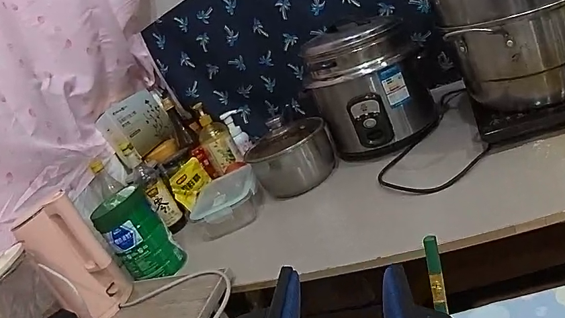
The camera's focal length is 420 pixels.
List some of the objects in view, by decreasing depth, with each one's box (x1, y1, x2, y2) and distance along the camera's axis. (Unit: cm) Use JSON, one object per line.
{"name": "small metal saucepan", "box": [245, 117, 336, 198], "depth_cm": 83.5}
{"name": "clear plastic container", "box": [190, 166, 262, 239], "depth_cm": 80.6}
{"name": "silver rice cooker", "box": [301, 18, 438, 160], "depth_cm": 78.0}
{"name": "green canister", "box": [91, 186, 186, 280], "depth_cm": 70.4}

